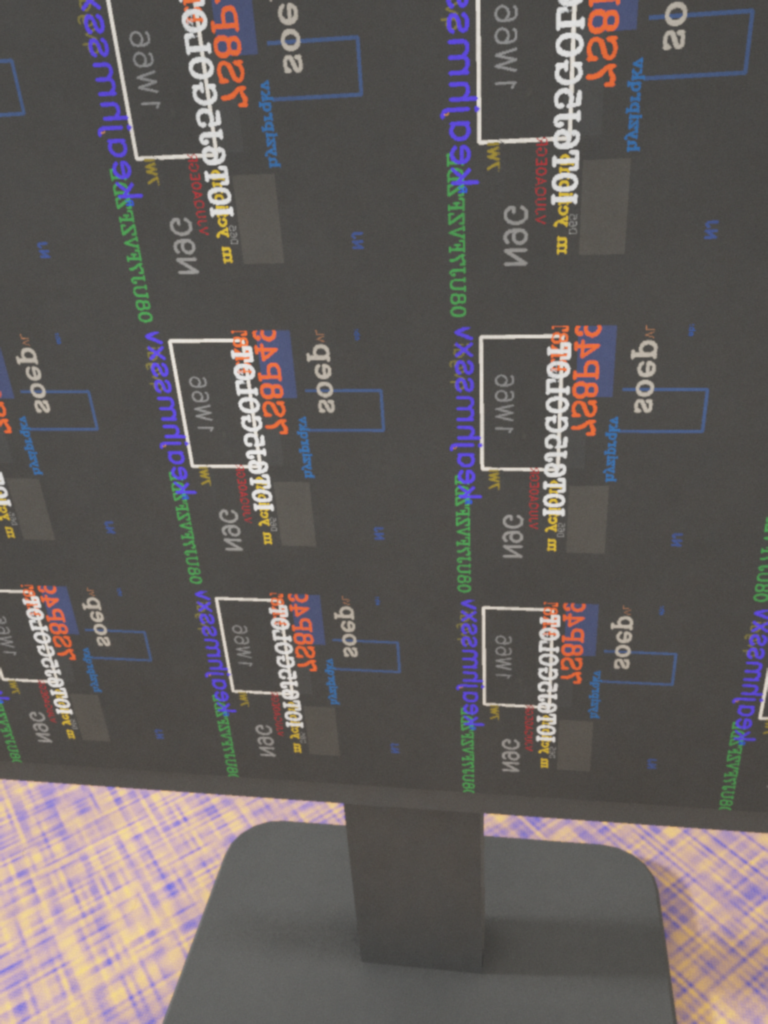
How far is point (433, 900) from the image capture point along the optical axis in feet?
1.25

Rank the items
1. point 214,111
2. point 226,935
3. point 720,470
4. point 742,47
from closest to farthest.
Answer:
1. point 742,47
2. point 214,111
3. point 720,470
4. point 226,935

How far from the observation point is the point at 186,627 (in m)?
0.32

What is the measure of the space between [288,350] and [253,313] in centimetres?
1.4

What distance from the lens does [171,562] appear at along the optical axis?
0.30 metres

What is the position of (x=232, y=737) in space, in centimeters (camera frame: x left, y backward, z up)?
(5.7, -33.8, -8.5)

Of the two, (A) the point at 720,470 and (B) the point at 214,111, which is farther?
(A) the point at 720,470

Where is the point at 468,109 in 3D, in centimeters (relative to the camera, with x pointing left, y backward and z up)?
(-2.1, -22.2, 10.0)

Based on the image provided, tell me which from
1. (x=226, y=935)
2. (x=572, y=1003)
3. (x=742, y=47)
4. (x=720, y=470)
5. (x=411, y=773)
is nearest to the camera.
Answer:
(x=742, y=47)

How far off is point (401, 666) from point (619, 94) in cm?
18.7

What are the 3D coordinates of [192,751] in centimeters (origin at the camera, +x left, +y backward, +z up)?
(7.4, -34.5, -9.2)

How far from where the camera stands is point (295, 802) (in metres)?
0.51

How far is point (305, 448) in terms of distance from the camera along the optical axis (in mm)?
274

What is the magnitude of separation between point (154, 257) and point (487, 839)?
1.128 feet

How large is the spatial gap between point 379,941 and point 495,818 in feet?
0.37

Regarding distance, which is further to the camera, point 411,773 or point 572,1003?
point 572,1003

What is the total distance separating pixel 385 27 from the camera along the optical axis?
0.707 feet

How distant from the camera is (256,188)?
238 mm

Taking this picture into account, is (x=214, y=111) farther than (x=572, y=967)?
No

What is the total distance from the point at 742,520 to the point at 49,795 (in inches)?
16.99

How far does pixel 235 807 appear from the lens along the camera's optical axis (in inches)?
20.01

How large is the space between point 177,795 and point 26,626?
0.23 meters

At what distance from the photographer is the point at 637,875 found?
440 millimetres
